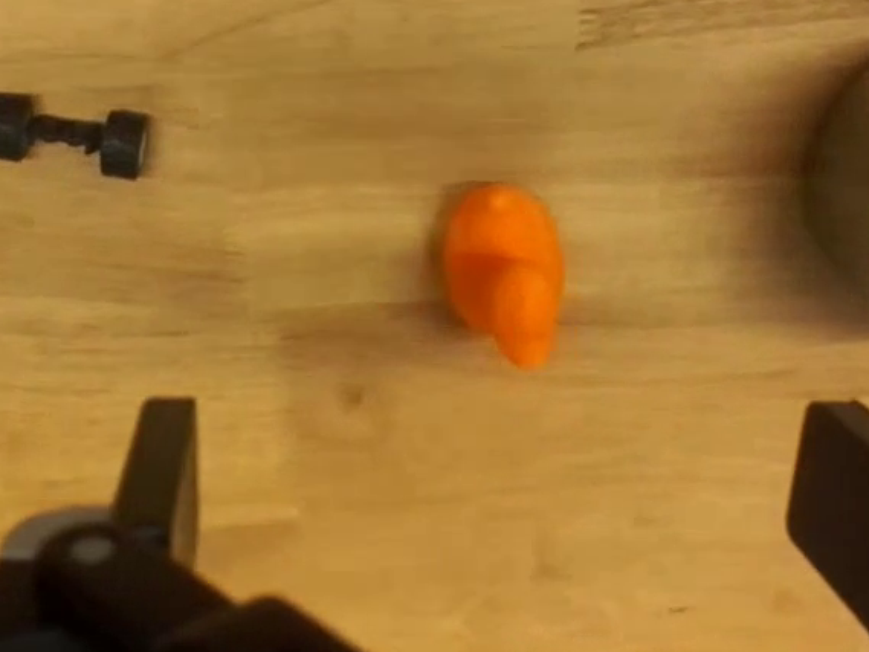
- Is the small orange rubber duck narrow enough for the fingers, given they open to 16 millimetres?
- No.
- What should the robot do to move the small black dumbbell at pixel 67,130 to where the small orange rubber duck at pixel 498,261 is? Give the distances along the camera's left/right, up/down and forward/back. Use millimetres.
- 132 millimetres to the right, 42 millimetres down and 17 millimetres back.
